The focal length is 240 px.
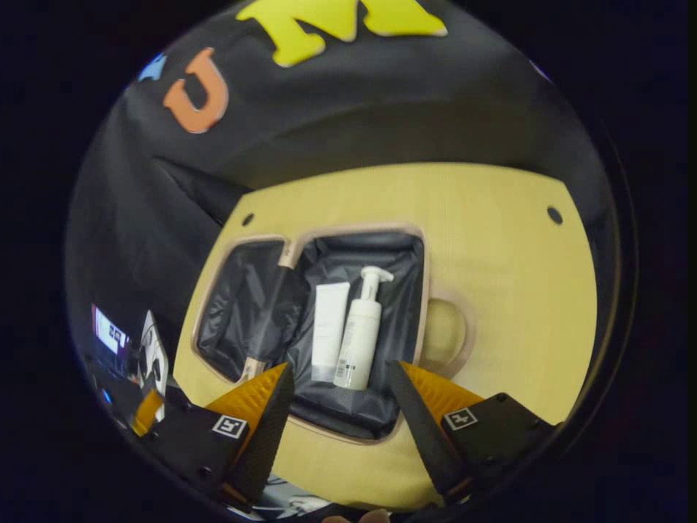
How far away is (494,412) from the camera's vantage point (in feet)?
0.208

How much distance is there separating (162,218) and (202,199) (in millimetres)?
173

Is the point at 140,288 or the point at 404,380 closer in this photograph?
the point at 404,380

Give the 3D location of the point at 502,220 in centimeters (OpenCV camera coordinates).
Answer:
(28.3, -9.3, 37.1)

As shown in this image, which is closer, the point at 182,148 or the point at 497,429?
the point at 497,429

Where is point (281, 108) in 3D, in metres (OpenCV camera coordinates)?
(-0.161, -0.452, 0.477)

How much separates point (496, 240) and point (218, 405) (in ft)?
1.447

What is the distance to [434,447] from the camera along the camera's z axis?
6.0 cm

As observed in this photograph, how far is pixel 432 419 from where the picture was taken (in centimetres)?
7.4

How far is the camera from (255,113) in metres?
0.467

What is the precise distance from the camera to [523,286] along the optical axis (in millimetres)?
304

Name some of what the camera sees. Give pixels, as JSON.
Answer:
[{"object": "open beige hard-shell suitcase", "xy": [353, 434]}]

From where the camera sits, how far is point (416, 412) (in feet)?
0.288

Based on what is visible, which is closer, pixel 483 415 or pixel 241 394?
pixel 483 415

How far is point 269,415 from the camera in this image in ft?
0.260

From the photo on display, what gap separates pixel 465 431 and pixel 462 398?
0.109 feet

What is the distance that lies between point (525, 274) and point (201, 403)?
25.62 inches

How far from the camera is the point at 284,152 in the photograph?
596 mm
